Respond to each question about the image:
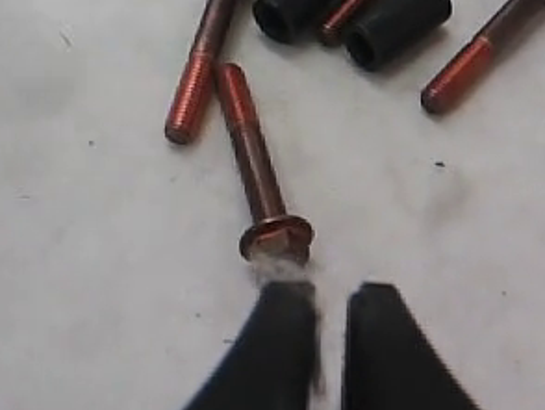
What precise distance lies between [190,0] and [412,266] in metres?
0.121

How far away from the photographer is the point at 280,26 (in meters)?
0.287

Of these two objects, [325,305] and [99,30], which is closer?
[325,305]

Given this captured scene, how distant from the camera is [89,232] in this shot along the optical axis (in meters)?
0.259

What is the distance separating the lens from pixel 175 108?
271 mm

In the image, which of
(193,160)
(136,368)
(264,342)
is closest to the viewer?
(264,342)

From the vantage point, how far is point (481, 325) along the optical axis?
24.1 cm

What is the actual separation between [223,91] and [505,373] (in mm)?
115

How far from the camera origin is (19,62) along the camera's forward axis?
29.2 centimetres

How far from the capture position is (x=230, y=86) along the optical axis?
27.4cm

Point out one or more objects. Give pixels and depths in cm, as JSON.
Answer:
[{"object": "copper-coloured metal bolt", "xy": [251, 156], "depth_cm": 25.9}]

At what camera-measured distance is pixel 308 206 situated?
0.857 feet

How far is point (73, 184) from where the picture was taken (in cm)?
26.8

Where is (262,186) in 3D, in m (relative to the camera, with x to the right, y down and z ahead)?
(-0.003, -0.005, 0.253)

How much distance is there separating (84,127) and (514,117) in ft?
0.432

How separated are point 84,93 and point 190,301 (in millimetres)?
80

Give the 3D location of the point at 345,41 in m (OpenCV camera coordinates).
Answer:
(0.023, -0.051, 0.282)
